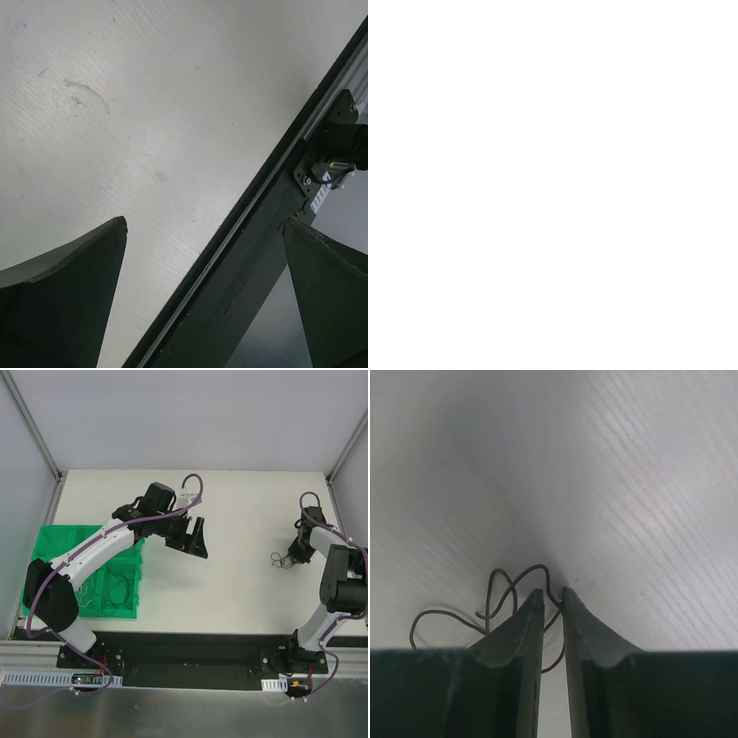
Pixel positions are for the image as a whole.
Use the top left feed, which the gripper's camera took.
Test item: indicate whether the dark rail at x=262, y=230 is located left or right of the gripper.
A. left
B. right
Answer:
B
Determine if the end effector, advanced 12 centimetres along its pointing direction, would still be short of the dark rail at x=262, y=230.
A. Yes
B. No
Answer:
A
